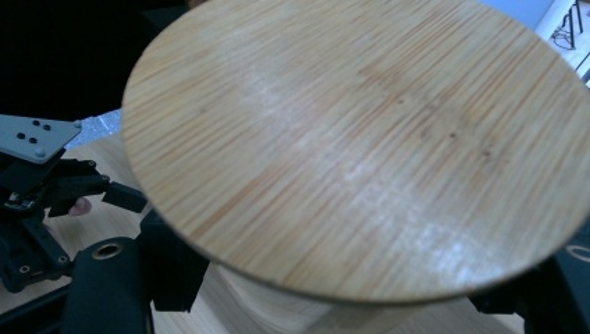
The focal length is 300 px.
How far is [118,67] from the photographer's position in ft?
3.310

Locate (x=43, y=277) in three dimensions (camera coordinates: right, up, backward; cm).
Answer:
(-16.9, -7.4, -20.2)

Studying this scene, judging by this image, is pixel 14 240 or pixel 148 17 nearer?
pixel 14 240

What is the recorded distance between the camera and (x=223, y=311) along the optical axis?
29.5 cm

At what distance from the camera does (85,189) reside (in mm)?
281

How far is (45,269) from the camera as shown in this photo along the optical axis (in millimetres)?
202

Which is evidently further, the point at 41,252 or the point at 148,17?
the point at 148,17

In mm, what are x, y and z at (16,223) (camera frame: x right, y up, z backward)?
(-198, -40, -214)

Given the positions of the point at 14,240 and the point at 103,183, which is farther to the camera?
the point at 103,183

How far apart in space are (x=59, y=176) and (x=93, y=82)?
0.886 m

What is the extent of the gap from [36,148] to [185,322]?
19.3 cm

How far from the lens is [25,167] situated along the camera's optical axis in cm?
20.6

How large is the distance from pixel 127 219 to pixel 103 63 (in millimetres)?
842

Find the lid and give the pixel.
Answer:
(362, 146)

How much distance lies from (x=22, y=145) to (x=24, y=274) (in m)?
0.084

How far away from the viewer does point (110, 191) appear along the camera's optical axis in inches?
11.74

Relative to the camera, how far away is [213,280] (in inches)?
12.50

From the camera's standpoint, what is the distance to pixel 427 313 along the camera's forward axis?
31.4cm
